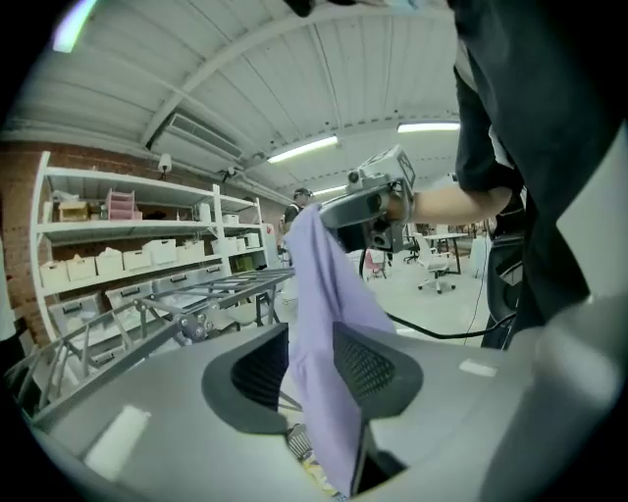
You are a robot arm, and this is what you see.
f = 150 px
- lens-to-spot at (x=232, y=169) distance: 2.1 metres
- the spot at (x=242, y=204) depth value: 2.4 metres
- the spot at (x=181, y=318) vs the spot at (x=317, y=167) nearer: the spot at (x=181, y=318)
- sensor-to-spot at (x=409, y=133) distance: 2.2 metres
- the spot at (x=190, y=318) or the spot at (x=213, y=199) in front: the spot at (x=190, y=318)
- distance from the spot at (x=409, y=133) to the spot at (x=317, y=167): 2.3 metres
